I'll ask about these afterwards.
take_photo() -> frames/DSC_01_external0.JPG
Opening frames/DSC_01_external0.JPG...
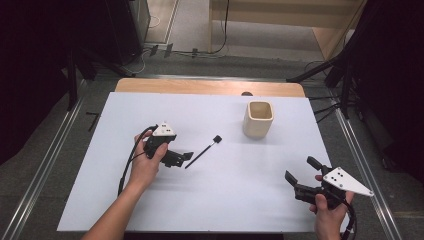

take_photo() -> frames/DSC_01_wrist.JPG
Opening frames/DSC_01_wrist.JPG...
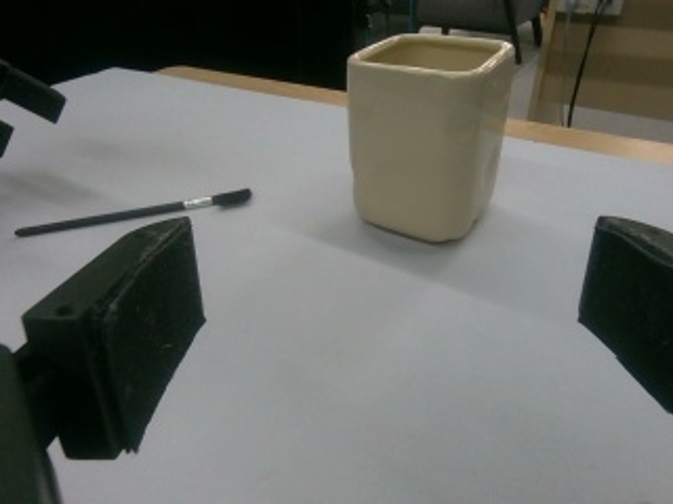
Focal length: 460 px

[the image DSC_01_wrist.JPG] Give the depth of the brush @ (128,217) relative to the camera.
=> About 13.2 in.
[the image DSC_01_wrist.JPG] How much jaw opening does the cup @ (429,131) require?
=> About 3.8 in.
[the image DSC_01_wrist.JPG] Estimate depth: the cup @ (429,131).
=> About 9.7 in.
